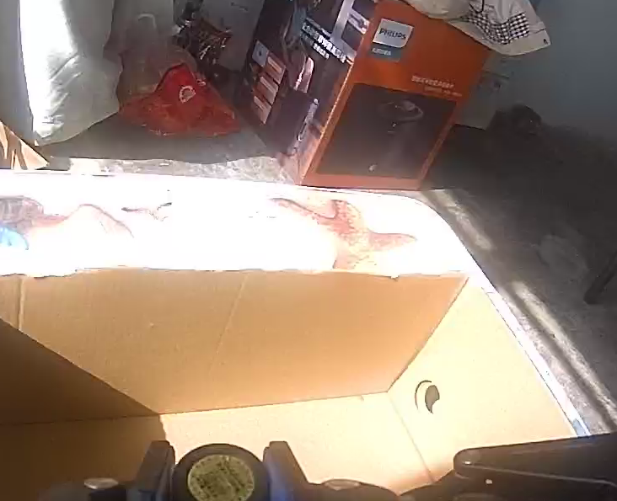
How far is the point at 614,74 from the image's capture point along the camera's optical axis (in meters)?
2.964

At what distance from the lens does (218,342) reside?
1.097 ft

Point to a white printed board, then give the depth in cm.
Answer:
(129, 224), 48.7 cm

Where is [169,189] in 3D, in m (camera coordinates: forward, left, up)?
(0.544, 0.121, 0.054)

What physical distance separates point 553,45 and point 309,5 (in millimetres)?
1620

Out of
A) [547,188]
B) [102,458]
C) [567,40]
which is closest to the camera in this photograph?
[102,458]

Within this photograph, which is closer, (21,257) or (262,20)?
(21,257)

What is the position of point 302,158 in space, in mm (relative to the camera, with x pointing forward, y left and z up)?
(1616, 13, 236)

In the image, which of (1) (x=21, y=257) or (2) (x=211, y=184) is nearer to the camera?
(1) (x=21, y=257)

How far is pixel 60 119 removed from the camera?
127.3 cm

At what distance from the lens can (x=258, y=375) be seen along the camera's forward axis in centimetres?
36.9

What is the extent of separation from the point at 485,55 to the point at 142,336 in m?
1.504

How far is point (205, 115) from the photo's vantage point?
5.168ft

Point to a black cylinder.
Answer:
(219, 498)

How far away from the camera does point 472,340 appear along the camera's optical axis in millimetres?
392

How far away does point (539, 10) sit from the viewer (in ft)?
8.181

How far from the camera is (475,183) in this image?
6.878ft

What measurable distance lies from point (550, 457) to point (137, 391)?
0.248 metres

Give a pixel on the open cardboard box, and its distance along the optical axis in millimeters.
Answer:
(179, 342), 322 millimeters

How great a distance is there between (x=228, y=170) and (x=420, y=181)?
0.604 metres
